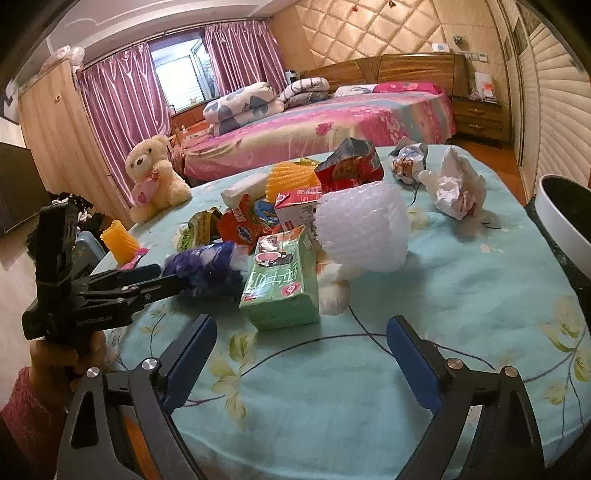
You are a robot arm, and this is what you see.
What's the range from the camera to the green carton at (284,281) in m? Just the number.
0.139
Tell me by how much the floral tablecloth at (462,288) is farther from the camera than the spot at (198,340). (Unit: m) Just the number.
0.041
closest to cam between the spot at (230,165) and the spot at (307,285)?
spot at (307,285)
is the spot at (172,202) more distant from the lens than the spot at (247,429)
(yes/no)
yes
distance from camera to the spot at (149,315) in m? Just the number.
0.197
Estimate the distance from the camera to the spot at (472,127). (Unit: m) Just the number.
1.303
